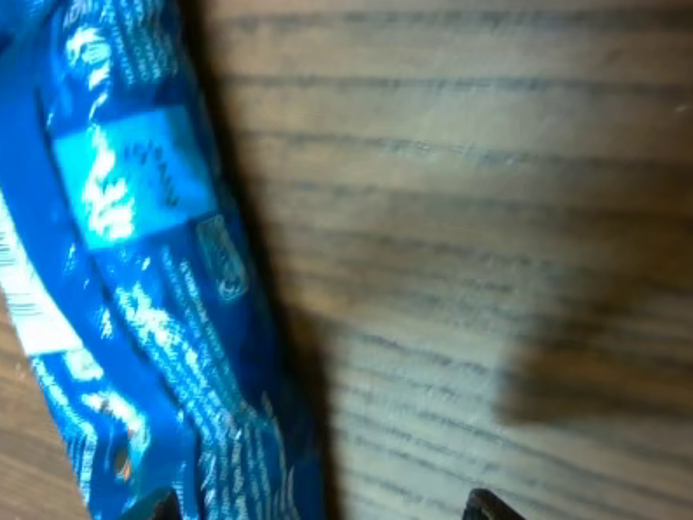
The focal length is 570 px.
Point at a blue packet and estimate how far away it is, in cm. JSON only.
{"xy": [103, 210], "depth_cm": 9.1}
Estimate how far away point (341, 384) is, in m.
0.117
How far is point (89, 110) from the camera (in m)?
0.087
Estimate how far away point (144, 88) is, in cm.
8.7
